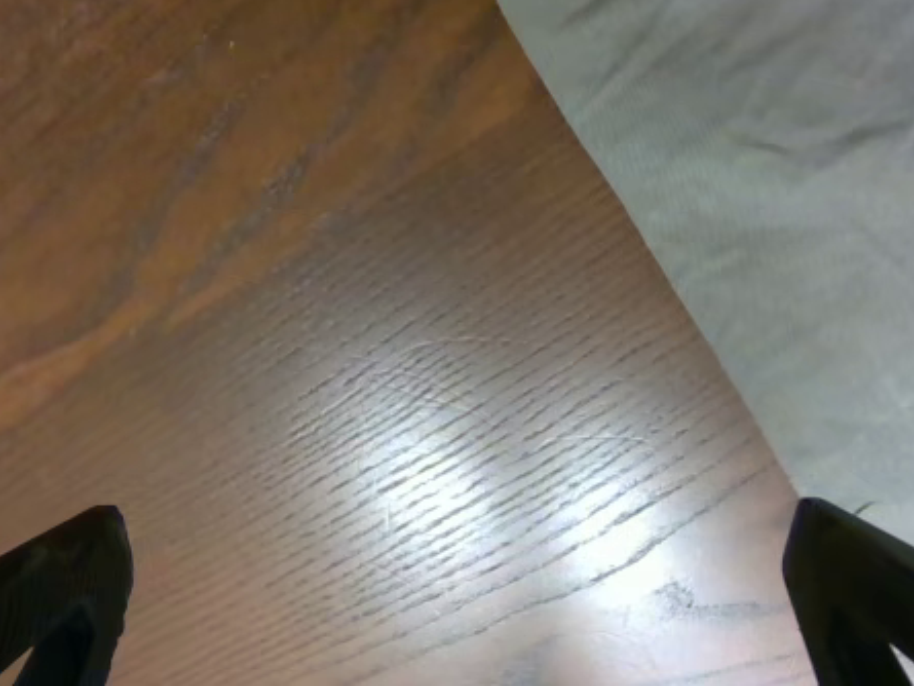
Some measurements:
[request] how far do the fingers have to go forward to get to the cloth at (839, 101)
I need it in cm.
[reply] Looks like 13.0 cm.
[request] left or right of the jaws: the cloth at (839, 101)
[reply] It's right for the cloth at (839, 101).
